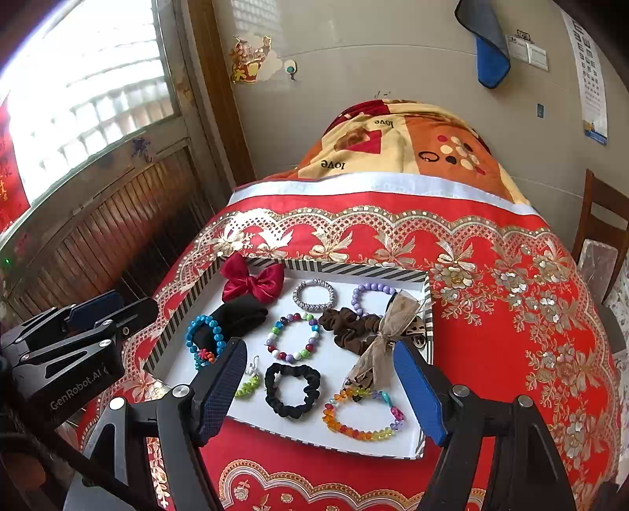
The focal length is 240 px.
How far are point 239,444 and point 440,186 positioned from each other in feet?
1.68

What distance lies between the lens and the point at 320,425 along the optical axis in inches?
8.35

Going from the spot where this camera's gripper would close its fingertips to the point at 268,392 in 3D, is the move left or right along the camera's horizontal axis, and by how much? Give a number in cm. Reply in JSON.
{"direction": "left", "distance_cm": 5.2}

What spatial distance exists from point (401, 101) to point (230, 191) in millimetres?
635

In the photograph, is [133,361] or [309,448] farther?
[133,361]

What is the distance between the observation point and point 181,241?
1.998 feet

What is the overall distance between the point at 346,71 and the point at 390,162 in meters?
0.37

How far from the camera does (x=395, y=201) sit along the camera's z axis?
40.9 cm

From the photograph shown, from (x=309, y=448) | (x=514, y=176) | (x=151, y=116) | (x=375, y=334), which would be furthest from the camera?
(x=514, y=176)

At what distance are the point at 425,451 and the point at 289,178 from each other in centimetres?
53.3

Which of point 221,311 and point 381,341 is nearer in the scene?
point 381,341

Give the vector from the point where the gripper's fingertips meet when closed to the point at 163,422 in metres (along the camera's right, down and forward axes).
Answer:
(-0.047, 0.007, -0.077)

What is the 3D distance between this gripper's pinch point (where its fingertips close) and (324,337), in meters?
0.16

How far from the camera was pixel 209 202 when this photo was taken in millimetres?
700

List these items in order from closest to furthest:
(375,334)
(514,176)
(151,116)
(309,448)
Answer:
1. (309,448)
2. (375,334)
3. (151,116)
4. (514,176)

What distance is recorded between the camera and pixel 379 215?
0.40 m

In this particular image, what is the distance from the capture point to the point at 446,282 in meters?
0.32

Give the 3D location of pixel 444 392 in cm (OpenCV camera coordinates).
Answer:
(4.4, 3.9, 6.9)

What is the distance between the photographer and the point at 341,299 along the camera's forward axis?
12.86 inches

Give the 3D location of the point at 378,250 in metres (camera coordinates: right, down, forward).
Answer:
(0.101, -0.046, 0.387)

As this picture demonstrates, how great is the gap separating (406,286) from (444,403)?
0.869 ft

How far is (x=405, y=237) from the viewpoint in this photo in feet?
1.26

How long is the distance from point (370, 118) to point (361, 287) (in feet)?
1.73

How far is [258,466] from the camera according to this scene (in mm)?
185

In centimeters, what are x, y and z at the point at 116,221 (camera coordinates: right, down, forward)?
(-44.6, -12.9, 39.2)

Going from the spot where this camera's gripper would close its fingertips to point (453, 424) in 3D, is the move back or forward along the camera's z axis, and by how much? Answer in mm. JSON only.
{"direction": "back", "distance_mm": 73}

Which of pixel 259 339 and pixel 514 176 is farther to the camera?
pixel 514 176
